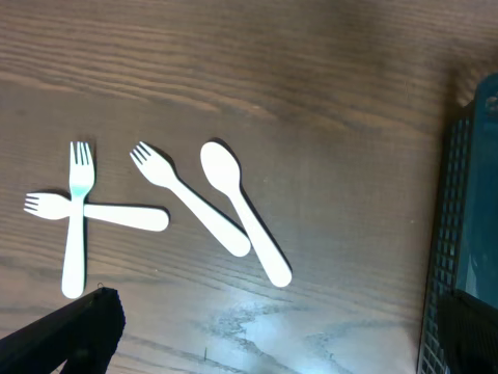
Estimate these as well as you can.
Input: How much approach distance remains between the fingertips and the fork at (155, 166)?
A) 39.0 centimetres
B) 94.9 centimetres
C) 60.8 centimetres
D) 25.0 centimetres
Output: D) 25.0 centimetres
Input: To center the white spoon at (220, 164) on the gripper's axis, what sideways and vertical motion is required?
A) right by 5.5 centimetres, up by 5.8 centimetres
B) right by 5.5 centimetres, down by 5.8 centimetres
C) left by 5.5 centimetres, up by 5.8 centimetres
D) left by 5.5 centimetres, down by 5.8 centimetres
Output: D) left by 5.5 centimetres, down by 5.8 centimetres
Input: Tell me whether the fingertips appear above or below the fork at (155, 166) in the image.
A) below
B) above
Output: A) below
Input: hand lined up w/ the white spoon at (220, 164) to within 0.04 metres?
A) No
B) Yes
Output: A) No
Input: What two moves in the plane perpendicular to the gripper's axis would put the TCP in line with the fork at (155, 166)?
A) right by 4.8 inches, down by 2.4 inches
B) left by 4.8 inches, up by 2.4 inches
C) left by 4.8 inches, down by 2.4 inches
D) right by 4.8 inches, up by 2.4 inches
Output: C) left by 4.8 inches, down by 2.4 inches
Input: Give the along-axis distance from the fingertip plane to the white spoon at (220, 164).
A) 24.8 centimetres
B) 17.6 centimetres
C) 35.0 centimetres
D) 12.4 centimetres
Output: A) 24.8 centimetres
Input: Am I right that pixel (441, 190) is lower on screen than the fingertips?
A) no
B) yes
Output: A) no
